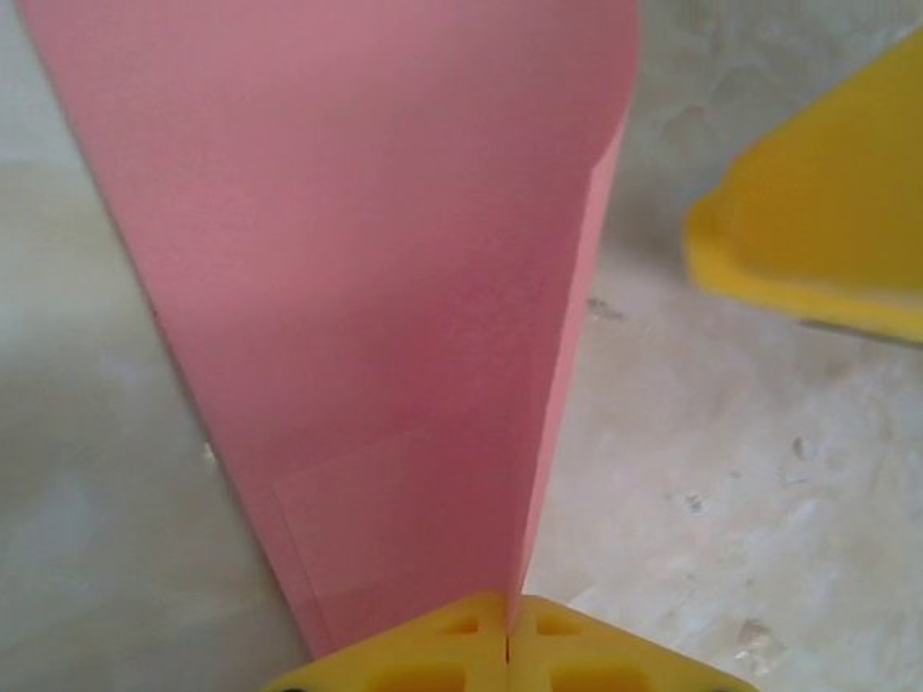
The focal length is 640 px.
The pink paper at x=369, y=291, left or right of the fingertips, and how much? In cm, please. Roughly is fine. left: 3 centimetres
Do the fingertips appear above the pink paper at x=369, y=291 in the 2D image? nope
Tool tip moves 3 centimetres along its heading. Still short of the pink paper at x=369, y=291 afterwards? yep
